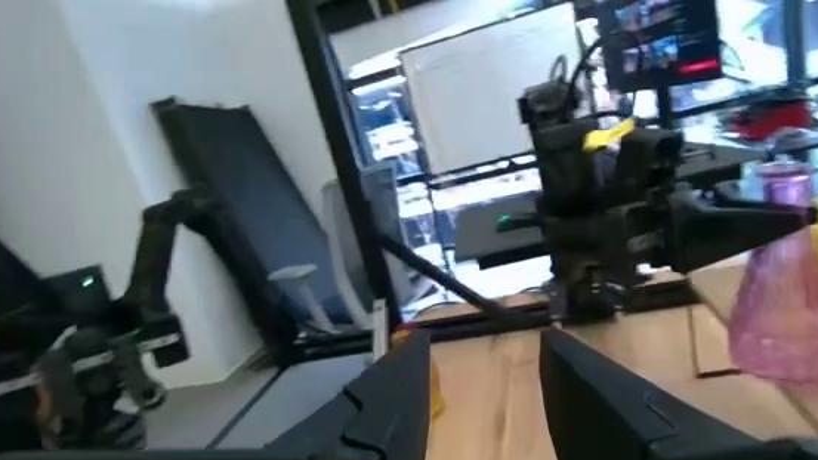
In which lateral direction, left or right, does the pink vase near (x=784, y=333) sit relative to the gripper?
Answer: Right
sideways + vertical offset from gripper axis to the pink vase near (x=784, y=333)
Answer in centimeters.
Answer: 22.4 centimeters right and 10.2 centimeters down
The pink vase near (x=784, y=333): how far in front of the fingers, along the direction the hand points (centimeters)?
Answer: 19.5 centimeters
